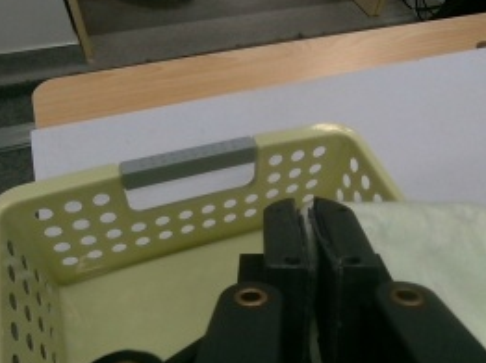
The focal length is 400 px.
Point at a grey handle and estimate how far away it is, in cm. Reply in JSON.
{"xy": [190, 162], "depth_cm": 22.9}
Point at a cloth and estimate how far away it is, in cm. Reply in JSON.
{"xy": [464, 265], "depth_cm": 11.2}
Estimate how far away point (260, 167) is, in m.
0.25
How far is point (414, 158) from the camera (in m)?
0.36
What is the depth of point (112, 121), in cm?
35.1
